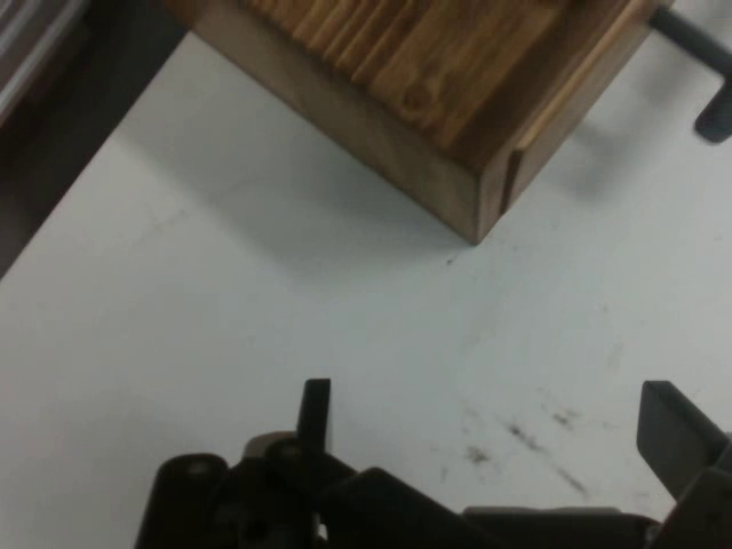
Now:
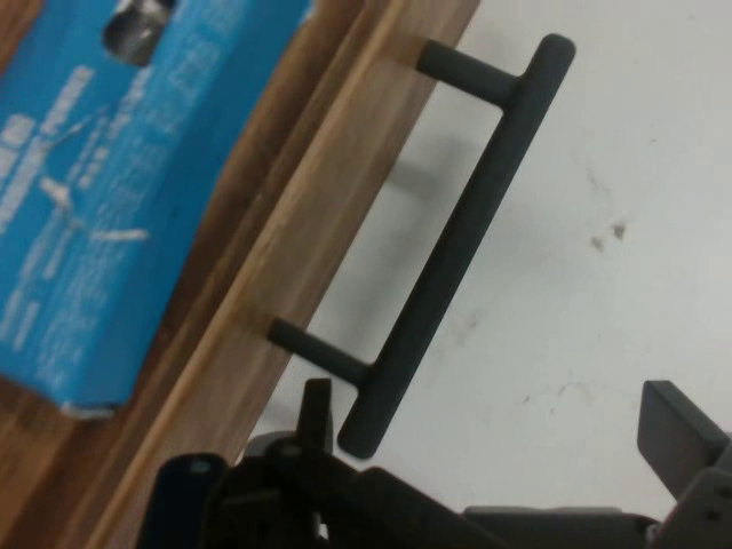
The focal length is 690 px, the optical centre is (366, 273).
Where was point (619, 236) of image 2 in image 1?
out of view
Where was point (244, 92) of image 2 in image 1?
out of view
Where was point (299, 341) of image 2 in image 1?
[670, 22]
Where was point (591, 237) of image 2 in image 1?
out of view
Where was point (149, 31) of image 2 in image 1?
out of view
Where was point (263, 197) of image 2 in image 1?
out of view
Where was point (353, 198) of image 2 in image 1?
out of view
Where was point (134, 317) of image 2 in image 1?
out of view
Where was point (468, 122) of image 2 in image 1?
out of view
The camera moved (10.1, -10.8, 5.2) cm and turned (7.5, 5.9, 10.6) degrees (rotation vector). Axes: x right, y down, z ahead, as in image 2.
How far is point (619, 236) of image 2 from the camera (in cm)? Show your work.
In image 1: out of view, so can't triangulate
Depth: about 32.8 cm
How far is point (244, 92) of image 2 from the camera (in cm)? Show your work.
In image 1: out of view, so can't triangulate
Depth: about 18.2 cm
